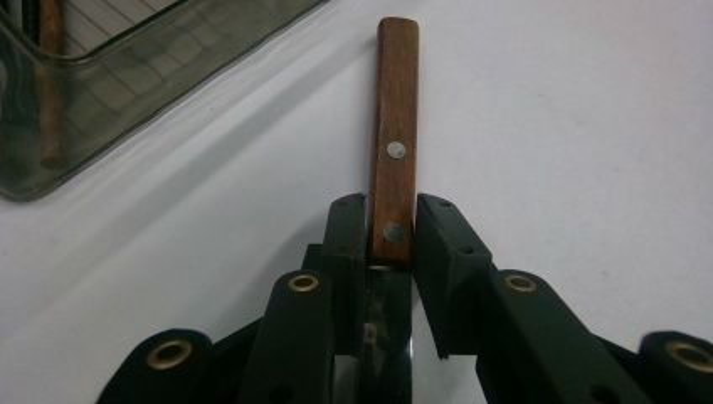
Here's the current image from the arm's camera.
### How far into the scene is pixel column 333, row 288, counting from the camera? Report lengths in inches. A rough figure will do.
3 inches.

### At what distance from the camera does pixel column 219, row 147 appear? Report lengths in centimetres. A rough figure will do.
13 centimetres.

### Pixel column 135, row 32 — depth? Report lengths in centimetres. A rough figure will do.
10 centimetres.

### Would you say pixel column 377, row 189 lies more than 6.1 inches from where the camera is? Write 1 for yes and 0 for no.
0

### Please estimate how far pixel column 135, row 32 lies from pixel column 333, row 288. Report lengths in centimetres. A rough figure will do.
9 centimetres.

